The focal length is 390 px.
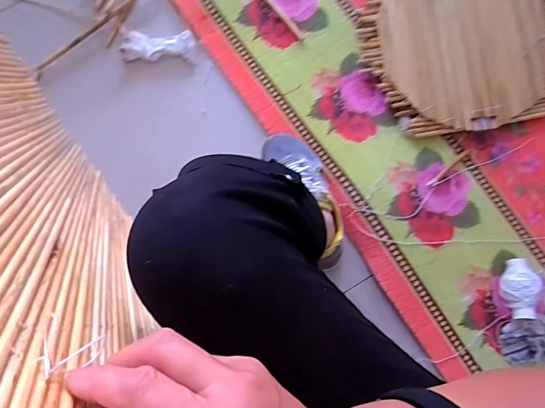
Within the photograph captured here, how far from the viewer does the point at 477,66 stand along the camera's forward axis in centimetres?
69.8

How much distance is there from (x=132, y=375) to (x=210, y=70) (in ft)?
2.177

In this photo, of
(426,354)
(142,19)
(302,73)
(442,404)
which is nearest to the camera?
(442,404)

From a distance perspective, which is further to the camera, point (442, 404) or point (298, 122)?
point (298, 122)

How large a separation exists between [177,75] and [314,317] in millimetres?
605

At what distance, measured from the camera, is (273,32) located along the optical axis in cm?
74.6

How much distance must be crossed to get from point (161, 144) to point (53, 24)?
0.317 m

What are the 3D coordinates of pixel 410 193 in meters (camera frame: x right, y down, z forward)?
(0.249, -0.020, 0.691)

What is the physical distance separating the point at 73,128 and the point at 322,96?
469 millimetres

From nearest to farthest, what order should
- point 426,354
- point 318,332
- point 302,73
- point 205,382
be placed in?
point 205,382 → point 318,332 → point 426,354 → point 302,73

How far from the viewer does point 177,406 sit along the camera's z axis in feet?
0.533

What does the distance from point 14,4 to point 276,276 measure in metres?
0.827

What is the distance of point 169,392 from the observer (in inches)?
6.56

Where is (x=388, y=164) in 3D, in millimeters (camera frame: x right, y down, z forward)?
(209, -70, 690)

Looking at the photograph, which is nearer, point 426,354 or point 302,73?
point 426,354

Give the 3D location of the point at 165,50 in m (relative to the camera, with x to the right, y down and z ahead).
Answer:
(-0.199, -0.289, 0.739)

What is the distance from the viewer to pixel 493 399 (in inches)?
9.78

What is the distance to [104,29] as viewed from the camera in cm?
75.6

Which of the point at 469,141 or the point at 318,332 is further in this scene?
the point at 469,141

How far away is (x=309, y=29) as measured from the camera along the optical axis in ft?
2.458

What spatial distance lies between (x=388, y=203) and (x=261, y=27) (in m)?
0.413

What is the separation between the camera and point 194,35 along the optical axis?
0.744 metres

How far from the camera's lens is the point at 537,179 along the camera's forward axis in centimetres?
67.1
